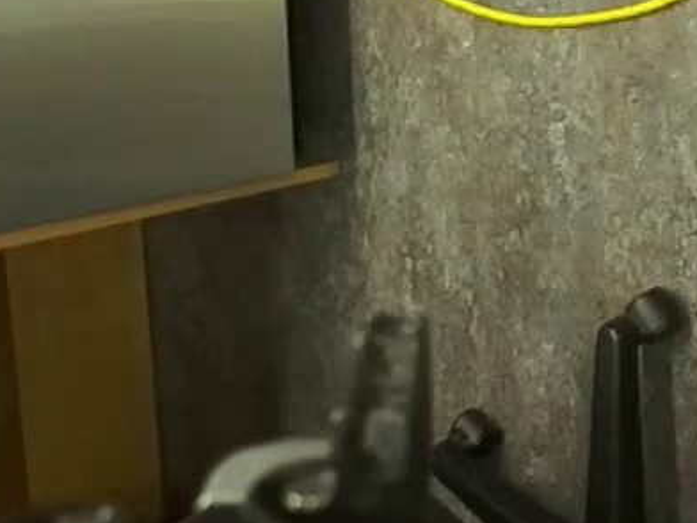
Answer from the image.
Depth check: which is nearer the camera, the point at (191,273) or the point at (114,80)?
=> The point at (114,80).
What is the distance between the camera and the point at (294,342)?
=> 5.7 feet.
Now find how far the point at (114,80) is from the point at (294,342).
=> 1.6 feet.
